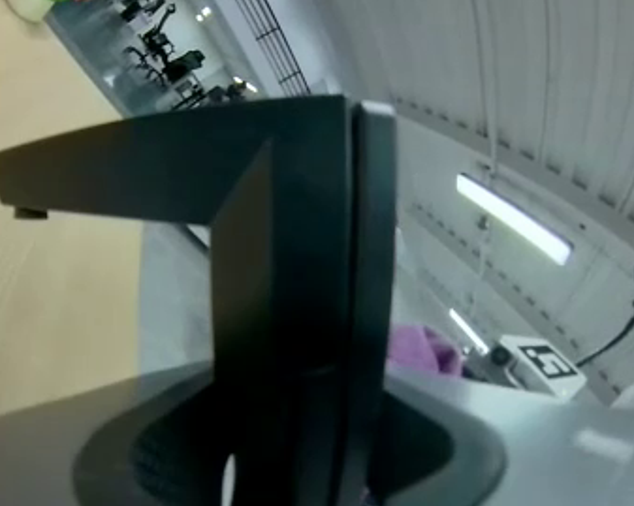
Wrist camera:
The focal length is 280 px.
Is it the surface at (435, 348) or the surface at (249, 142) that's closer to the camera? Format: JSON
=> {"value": "surface at (249, 142)"}
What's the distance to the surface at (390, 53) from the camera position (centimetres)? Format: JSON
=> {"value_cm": 246}
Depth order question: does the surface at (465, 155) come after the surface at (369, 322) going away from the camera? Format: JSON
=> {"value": true}
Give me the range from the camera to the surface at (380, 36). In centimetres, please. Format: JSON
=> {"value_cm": 238}
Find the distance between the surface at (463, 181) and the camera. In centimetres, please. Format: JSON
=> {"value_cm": 231}
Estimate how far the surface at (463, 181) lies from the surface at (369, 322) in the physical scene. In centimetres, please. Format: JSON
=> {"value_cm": 265}
